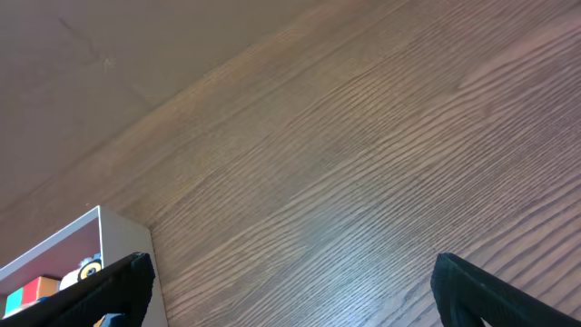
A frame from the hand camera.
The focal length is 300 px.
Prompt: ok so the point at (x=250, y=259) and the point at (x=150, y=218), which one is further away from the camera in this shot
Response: The point at (x=150, y=218).

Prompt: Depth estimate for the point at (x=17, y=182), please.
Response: 586 millimetres.

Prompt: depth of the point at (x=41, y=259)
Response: 382 millimetres.

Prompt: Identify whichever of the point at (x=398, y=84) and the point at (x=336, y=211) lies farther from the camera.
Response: The point at (x=398, y=84).

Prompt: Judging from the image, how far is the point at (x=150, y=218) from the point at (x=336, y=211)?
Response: 290 millimetres.

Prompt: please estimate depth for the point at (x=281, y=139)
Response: 444 millimetres.

